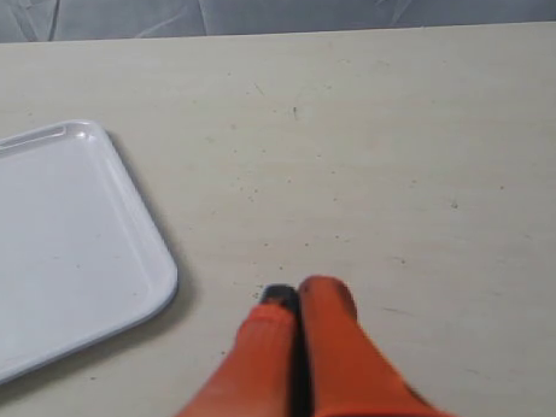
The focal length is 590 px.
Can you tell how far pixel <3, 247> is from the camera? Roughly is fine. 395 millimeters
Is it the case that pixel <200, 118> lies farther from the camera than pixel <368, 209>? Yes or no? yes
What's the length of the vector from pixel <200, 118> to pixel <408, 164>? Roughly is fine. 181 millimeters
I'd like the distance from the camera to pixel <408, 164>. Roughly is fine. 428 millimeters
